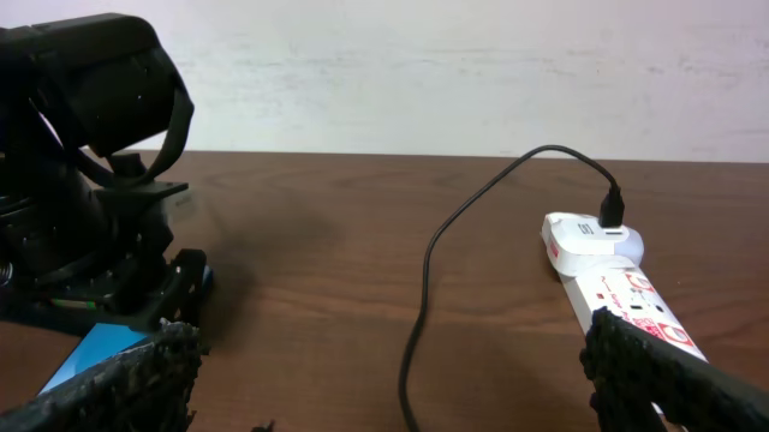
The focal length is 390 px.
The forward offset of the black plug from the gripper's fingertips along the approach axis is 22.8 centimetres.
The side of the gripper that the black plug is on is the right.
